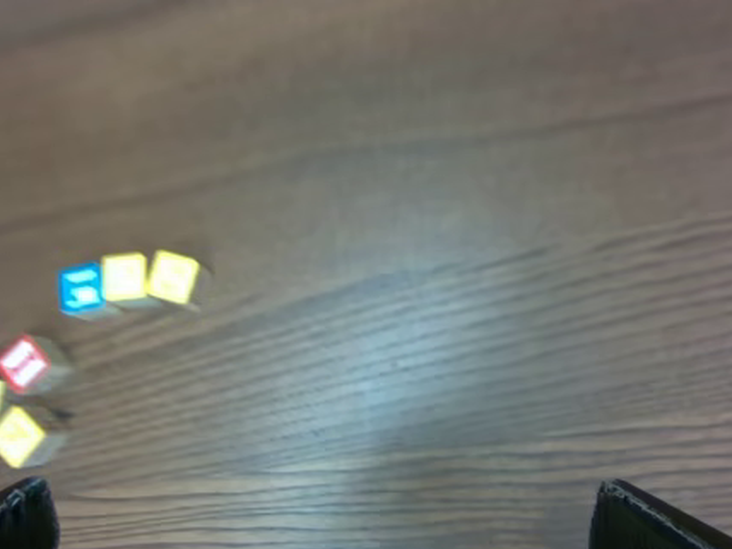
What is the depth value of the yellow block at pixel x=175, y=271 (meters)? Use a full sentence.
Along the camera's viewing axis, the yellow block at pixel x=175, y=271 is 0.368 meters out.
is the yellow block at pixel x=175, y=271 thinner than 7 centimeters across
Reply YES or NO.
YES.
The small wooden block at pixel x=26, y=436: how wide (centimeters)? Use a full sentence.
The real width of the small wooden block at pixel x=26, y=436 is roughly 4.0 centimeters.
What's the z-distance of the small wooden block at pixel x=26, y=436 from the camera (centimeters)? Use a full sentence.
The estimated depth of the small wooden block at pixel x=26, y=436 from the camera is 36.2 centimeters.
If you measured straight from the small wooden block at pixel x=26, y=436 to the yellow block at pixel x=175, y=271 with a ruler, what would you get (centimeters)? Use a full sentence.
The direct distance between the small wooden block at pixel x=26, y=436 and the yellow block at pixel x=175, y=271 works out to 14.6 centimeters.
